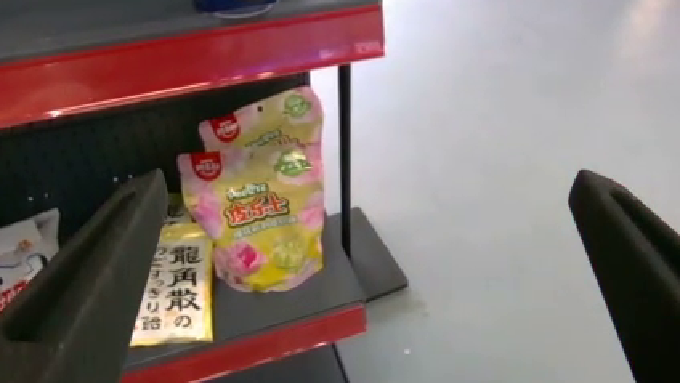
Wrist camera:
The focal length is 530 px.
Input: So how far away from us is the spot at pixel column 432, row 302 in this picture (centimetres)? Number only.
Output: 131.0
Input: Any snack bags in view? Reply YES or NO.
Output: YES.
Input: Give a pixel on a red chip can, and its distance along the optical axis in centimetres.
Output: Not in frame.
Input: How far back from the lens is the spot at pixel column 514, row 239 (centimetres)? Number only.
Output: 146.3
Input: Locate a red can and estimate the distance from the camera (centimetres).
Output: Not in view.
